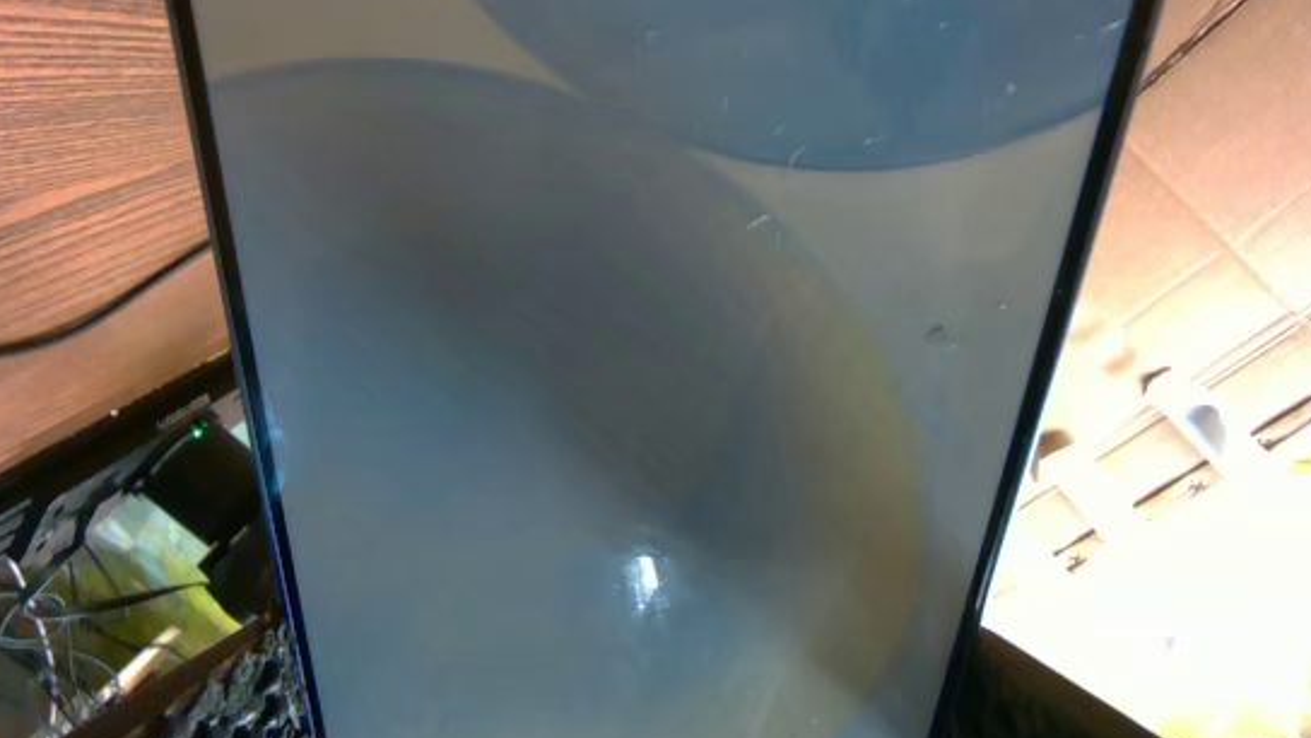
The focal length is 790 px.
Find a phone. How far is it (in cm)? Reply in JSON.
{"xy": [656, 194], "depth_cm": 6.7}
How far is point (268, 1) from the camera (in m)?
0.061
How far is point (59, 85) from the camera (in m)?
0.247
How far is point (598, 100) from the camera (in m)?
0.064
